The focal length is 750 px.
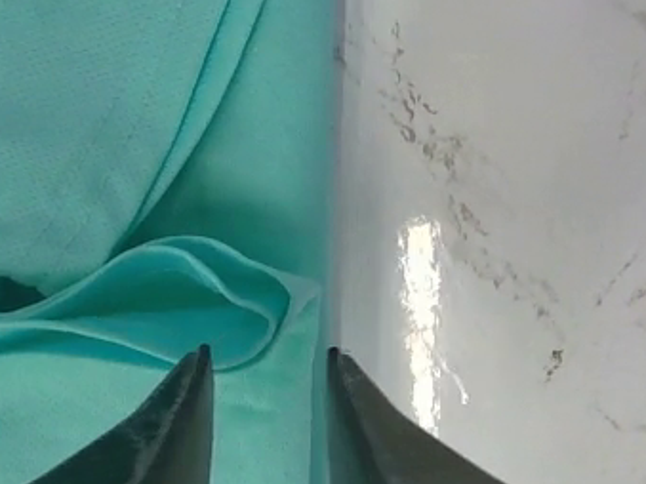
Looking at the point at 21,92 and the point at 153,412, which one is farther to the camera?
the point at 21,92

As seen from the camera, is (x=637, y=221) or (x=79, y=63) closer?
(x=79, y=63)

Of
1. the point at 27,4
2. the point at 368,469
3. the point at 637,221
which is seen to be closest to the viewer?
the point at 368,469

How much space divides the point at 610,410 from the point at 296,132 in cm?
11.2

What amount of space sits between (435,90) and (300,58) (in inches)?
1.34

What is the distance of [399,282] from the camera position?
0.20 meters

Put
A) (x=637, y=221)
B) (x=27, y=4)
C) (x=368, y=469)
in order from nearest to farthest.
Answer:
(x=368, y=469), (x=27, y=4), (x=637, y=221)

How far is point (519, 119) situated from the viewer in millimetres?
186

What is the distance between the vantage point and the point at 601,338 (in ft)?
0.65

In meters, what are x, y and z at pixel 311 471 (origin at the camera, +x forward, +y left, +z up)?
(0.193, 0.003, -0.060)

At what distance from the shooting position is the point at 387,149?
188 millimetres

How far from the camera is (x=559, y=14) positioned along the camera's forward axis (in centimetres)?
18.1

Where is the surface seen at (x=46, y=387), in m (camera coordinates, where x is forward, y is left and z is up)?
(0.178, 0.068, -0.036)

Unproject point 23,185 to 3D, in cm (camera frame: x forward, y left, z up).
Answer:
(16.5, 6.8, 1.3)

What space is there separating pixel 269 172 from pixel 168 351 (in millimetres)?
52

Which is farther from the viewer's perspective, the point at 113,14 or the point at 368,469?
the point at 113,14

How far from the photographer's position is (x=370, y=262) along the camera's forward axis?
0.19 m

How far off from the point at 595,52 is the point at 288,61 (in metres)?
0.07

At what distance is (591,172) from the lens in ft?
0.62

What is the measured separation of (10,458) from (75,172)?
78mm

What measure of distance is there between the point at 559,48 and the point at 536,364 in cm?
8.1

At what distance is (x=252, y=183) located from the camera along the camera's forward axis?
7.17 inches

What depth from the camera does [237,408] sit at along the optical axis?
18.6 cm
